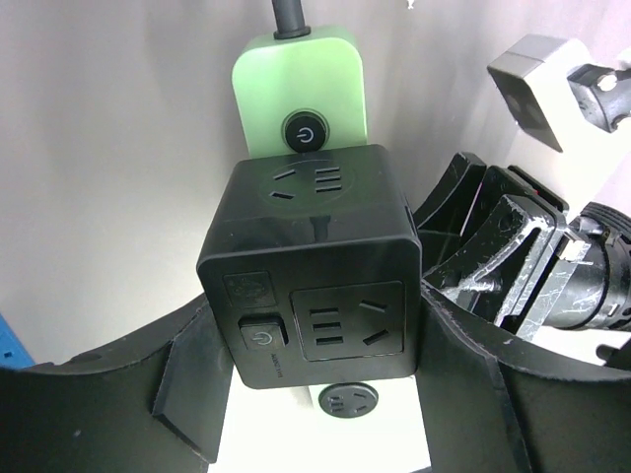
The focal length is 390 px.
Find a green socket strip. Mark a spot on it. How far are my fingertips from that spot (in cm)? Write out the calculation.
Where the fingertips would meet: at (322, 286), depth ≈ 14.9 cm
Green socket strip: at (310, 74), depth ≈ 12.8 cm
Ahead = object depth - fingertip depth = 12.8 - 14.9 = -2.1 cm
Right of the fingertips ≈ -0.4 cm
Down from the fingertips ≈ -7.4 cm
Straight-line distance = √(ahead² + right² + down²) = √((-2.1)² + (-0.4)² + (-7.4)²) = 7.7 cm
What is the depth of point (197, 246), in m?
0.209
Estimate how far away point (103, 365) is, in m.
0.068
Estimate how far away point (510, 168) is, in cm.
20.1
